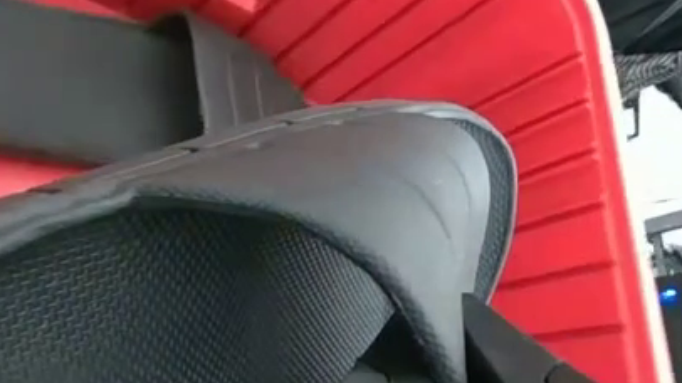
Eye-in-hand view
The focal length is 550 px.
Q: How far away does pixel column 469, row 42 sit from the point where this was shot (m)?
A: Its depth is about 0.360 m.
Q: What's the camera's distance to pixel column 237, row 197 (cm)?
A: Close to 7.8 cm.
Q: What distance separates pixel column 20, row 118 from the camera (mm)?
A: About 273 mm from the camera.
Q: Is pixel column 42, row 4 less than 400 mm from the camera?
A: yes
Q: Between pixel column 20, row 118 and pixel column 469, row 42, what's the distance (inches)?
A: ~10.3 in
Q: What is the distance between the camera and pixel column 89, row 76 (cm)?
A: Close to 29.8 cm.
